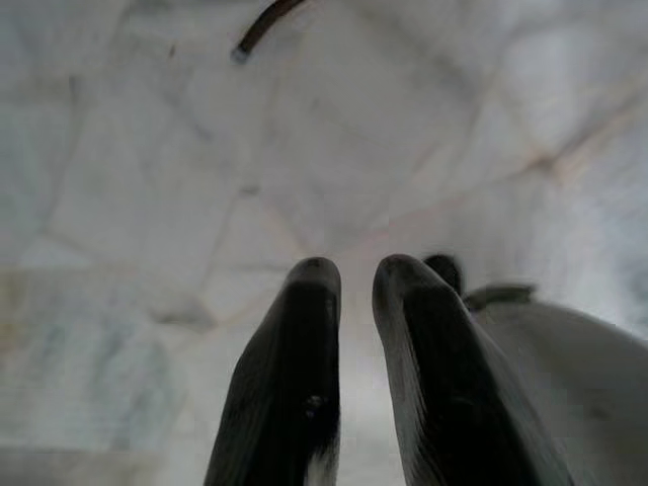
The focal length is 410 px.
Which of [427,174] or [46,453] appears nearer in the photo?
[427,174]

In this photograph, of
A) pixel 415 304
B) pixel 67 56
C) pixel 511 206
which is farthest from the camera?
pixel 67 56

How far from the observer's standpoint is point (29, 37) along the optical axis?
2.783ft

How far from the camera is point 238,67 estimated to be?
744 mm

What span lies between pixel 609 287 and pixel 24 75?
1.143m

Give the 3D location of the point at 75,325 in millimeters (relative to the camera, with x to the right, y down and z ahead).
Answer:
(-495, 162, 812)

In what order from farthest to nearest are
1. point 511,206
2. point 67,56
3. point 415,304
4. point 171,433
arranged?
1. point 67,56
2. point 171,433
3. point 511,206
4. point 415,304

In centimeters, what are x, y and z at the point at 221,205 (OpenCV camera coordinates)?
(-18.3, -6.6, 71.7)

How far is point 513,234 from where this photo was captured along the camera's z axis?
0.630m

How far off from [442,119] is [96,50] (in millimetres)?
701

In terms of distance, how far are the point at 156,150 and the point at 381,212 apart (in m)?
0.455

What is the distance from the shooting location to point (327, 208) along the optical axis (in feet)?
2.193

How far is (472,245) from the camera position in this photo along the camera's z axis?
0.638m

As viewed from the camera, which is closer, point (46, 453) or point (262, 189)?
point (262, 189)

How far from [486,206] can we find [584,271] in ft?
0.570

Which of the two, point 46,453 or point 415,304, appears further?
point 46,453

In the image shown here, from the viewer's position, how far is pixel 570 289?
61.8cm

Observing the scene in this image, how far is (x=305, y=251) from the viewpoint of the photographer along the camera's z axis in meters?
0.671

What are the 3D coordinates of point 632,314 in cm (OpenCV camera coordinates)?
(45.0, 10.5, 60.6)

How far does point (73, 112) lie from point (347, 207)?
23.92 inches

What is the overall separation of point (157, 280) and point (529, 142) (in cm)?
67.5

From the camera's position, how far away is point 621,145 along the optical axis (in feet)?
2.013

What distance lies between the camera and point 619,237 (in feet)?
2.004
